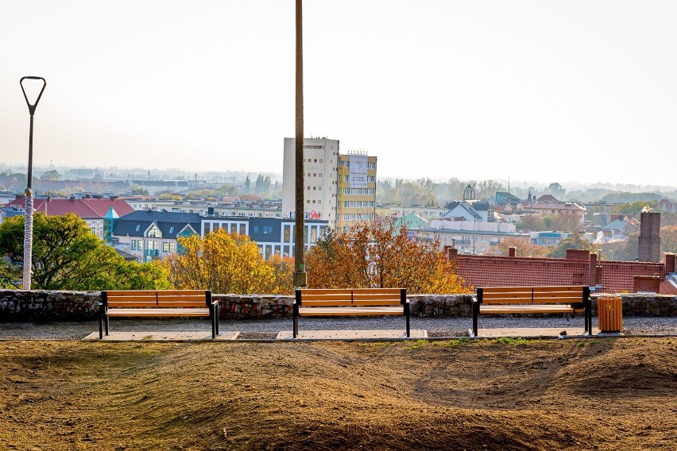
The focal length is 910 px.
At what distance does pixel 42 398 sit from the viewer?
10.9 meters

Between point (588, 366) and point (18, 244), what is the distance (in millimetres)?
22226

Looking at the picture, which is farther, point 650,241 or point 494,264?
point 650,241

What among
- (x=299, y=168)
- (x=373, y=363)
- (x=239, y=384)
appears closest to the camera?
(x=239, y=384)

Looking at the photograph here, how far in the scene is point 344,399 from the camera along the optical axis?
31.4ft

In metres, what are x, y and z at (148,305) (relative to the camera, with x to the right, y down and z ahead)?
(-3.17, 1.33, 15.12)

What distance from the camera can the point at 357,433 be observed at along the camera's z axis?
8.29 metres

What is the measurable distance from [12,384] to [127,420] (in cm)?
254

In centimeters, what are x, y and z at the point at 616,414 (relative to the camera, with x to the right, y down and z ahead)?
(292, 198, 952)

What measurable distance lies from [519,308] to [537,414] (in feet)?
20.1

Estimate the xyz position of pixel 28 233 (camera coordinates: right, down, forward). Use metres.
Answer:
(-6.51, 0.16, 18.98)

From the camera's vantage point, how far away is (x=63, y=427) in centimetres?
970

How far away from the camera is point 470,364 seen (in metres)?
12.5

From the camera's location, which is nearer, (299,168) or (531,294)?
(531,294)

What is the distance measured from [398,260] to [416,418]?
3040 cm

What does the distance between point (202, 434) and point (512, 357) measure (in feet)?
17.8

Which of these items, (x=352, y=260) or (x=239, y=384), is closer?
(x=239, y=384)

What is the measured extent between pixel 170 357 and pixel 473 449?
5.73m

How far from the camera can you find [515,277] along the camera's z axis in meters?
52.6

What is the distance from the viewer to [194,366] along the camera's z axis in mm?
11391

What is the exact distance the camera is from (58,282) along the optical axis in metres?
29.4

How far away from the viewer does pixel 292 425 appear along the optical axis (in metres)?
8.58

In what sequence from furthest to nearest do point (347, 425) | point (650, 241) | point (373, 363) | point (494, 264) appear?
point (650, 241)
point (494, 264)
point (373, 363)
point (347, 425)
